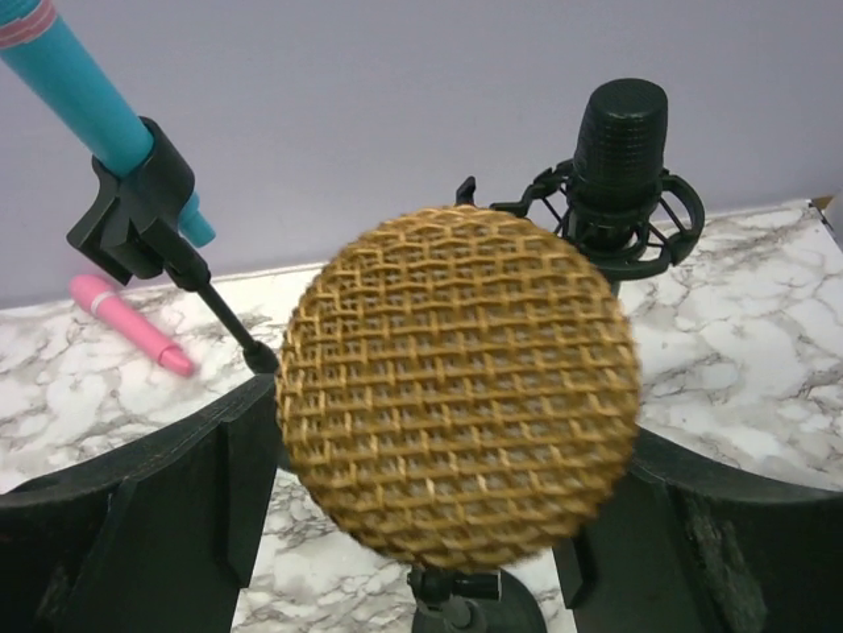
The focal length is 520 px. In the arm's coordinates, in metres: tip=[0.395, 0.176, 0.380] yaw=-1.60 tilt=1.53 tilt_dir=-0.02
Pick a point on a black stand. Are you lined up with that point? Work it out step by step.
Black stand: at (476, 612)
Going straight down, the gripper lands at: (486, 597)
Gap right in the image ~ 0.001 m
Gap up in the image ~ -0.028 m
Image right, in the arm's axes = (cos(yaw), sin(yaw)) = (cos(-1.60), sin(-1.60)) = (-0.029, -1.000)
Image up, in the arm's axes = (-sin(yaw), cos(yaw)) = (1.000, -0.029)
Move = gap right * image right + gap up * image up = 0.001 * (-0.029, -1.000) + (-0.028) * (1.000, -0.029) = (-0.028, 0.000) m
New position = tip + move = (0.395, 0.176) + (-0.028, 0.000) = (0.367, 0.176) m
Length of the move = sqrt((-0.028)**2 + 0.000**2) = 0.028 m
Lined up (within 0.02 m)? 0.028 >= 0.02, so no
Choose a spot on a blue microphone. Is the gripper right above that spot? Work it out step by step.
Blue microphone: at (42, 52)
Going straight down, the gripper lands at: (486, 597)
Gap right in the image ~ -0.163 m
Gap up in the image ~ 0.166 m
Image right, in the arm's axes = (cos(yaw), sin(yaw)) = (cos(-1.60), sin(-1.60)) = (-0.029, -1.000)
Image up, in the arm's axes = (-sin(yaw), cos(yaw)) = (1.000, -0.029)
Move = gap right * image right + gap up * image up = -0.163 * (-0.029, -1.000) + 0.166 * (1.000, -0.029) = (0.171, 0.158) m
New position = tip + move = (0.395, 0.176) + (0.171, 0.158) = (0.566, 0.334) m
Length of the move = sqrt(0.171**2 + 0.158**2) = 0.233 m
Lined up (within 0.02 m)? 0.233 >= 0.02, so no
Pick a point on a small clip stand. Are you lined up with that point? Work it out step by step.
Small clip stand: at (127, 234)
Going straight down, the gripper lands at: (486, 597)
Gap right in the image ~ -0.160 m
Gap up in the image ~ 0.128 m
Image right, in the arm's axes = (cos(yaw), sin(yaw)) = (cos(-1.60), sin(-1.60)) = (-0.029, -1.000)
Image up, in the arm's axes = (-sin(yaw), cos(yaw)) = (1.000, -0.029)
Move = gap right * image right + gap up * image up = -0.160 * (-0.029, -1.000) + 0.128 * (1.000, -0.029) = (0.133, 0.156) m
New position = tip + move = (0.395, 0.176) + (0.133, 0.156) = (0.528, 0.332) m
Length of the move = sqrt(0.133**2 + 0.156**2) = 0.205 m
Lined up (within 0.02 m)? 0.205 >= 0.02, so no
